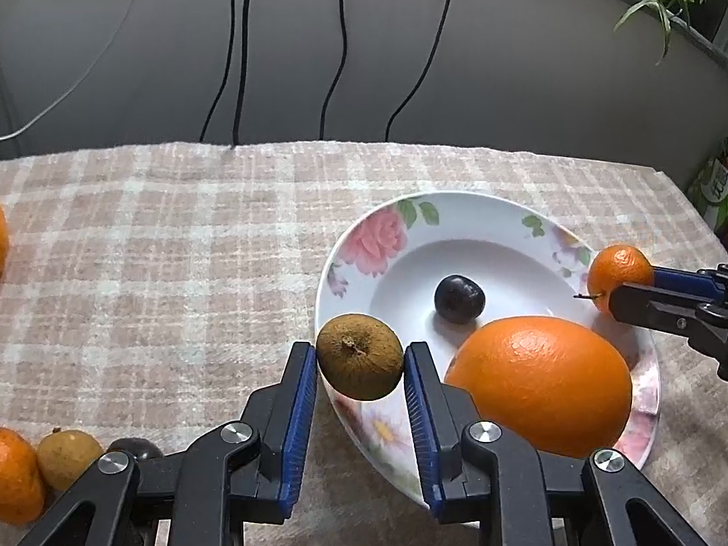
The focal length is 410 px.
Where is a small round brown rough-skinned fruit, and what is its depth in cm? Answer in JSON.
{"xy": [360, 356], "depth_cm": 11.3}
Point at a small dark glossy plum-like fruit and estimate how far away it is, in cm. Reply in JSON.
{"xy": [459, 297], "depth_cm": 19.0}
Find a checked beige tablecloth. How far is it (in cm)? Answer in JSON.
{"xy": [181, 232], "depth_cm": 21.5}
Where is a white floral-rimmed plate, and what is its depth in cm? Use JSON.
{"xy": [389, 232], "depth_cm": 20.6}
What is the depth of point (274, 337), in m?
0.184
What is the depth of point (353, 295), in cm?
17.6
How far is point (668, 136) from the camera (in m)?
0.550
